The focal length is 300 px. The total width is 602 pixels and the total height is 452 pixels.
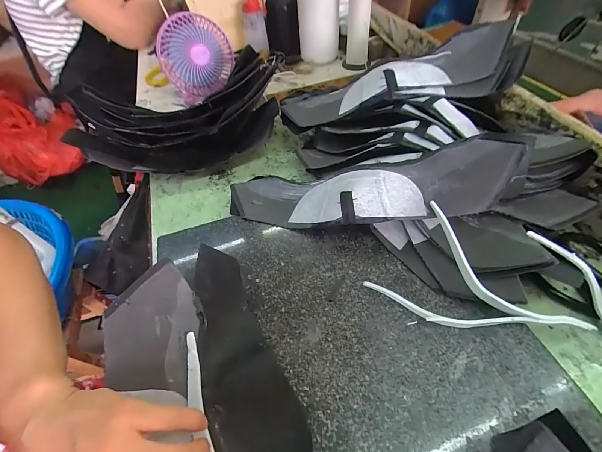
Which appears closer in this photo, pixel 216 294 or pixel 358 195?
pixel 216 294

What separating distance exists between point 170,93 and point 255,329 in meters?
0.516

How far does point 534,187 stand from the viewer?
1.056 ft

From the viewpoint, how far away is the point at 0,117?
4.843 feet

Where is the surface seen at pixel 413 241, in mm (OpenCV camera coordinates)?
(127, 17, 333)

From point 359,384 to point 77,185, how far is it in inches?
74.16

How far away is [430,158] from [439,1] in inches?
80.41

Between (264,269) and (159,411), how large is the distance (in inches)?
6.48

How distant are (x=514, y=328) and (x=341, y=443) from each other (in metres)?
0.187

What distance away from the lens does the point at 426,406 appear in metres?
0.242

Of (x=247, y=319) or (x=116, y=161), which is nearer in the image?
(x=247, y=319)

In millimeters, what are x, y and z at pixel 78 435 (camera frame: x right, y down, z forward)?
(-136, 128, 181)

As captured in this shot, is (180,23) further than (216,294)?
Yes

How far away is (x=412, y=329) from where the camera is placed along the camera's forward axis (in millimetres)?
281

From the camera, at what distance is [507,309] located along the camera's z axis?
0.269 meters

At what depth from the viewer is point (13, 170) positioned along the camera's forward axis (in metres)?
1.561

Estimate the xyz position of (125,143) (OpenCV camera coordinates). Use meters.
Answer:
(-0.276, -0.129, 0.466)

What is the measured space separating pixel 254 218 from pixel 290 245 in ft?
0.211

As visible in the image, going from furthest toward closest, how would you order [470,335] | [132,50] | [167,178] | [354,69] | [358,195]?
[132,50] → [354,69] → [167,178] → [358,195] → [470,335]

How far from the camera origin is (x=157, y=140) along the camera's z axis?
0.463m

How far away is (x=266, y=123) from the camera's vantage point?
1.438ft

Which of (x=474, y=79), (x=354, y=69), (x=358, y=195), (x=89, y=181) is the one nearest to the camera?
(x=358, y=195)

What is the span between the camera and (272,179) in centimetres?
40.8
